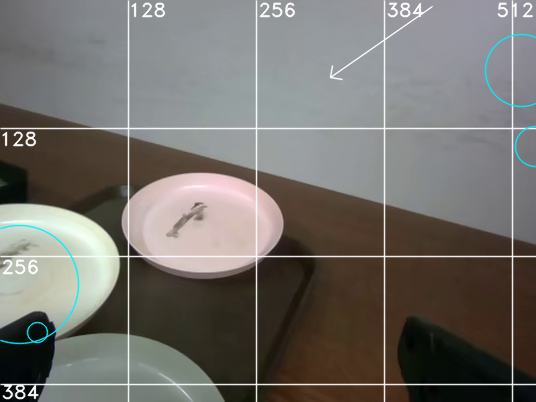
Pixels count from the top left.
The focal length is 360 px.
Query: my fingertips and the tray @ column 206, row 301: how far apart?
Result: 263 millimeters
